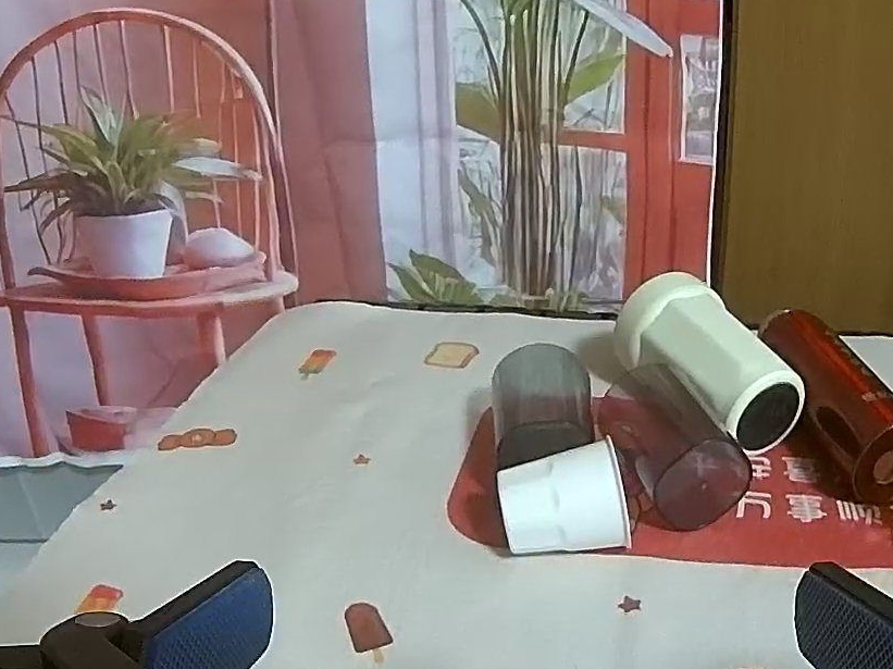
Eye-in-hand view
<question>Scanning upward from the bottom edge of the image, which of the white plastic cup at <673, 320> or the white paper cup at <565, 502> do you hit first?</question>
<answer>the white paper cup</answer>
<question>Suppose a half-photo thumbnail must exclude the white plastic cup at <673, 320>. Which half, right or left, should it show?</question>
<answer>left</answer>
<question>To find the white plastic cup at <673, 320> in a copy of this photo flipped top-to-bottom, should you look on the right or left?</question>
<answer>right</answer>
